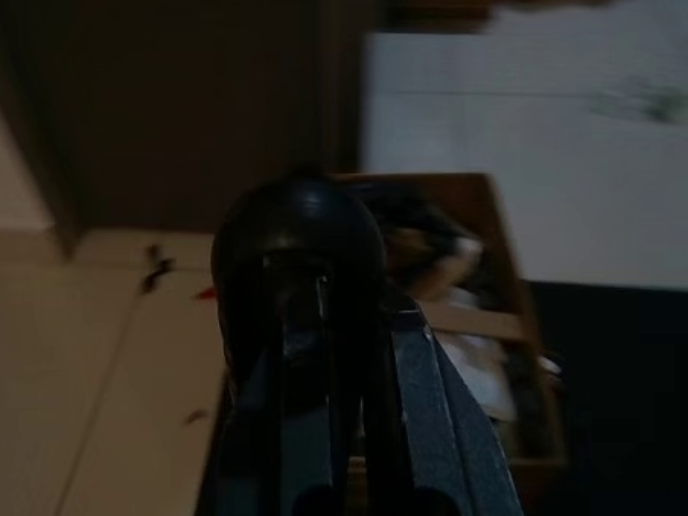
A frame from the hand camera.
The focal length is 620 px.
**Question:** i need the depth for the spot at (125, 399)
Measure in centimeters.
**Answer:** 87.9 cm

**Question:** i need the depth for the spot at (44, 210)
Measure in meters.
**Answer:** 0.951 m

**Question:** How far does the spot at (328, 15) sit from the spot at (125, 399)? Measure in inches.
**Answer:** 23.4 in

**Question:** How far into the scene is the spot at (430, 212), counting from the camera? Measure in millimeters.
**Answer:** 839 mm

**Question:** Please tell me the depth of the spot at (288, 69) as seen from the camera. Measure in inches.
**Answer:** 31.9 in

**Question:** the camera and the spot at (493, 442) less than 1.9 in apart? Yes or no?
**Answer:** no

